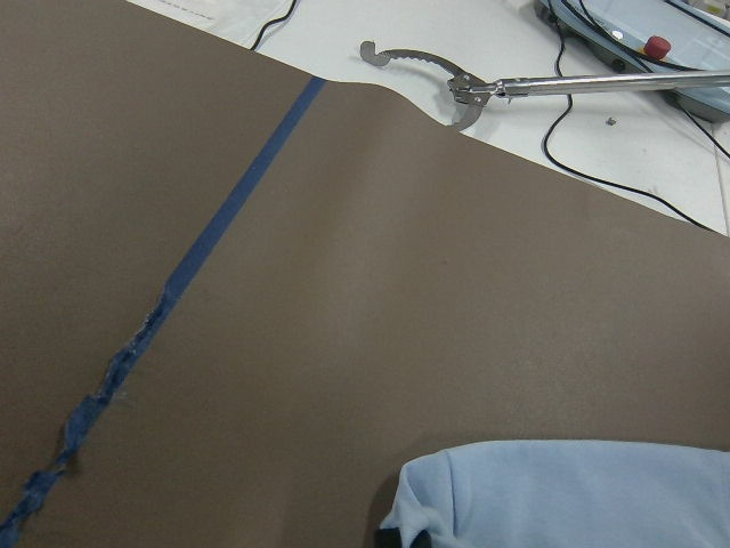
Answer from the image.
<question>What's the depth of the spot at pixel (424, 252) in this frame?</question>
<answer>It's roughly 300 millimeters from the lens.</answer>
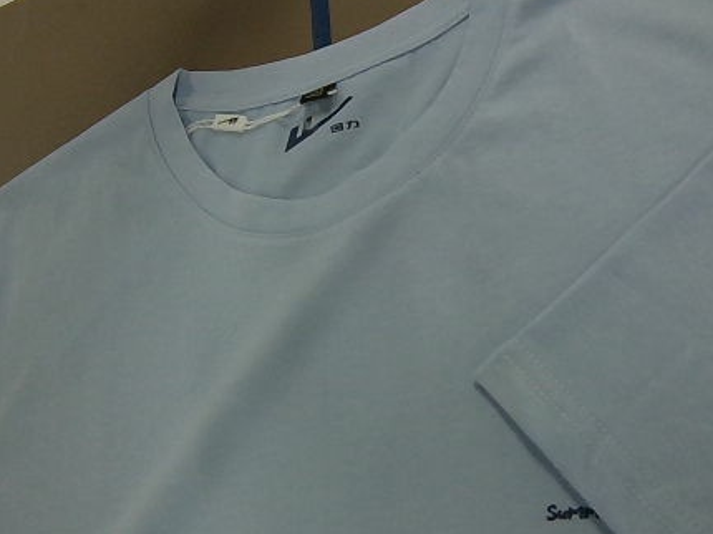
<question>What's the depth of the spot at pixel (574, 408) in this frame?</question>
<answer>It's roughly 264 millimeters from the lens.</answer>
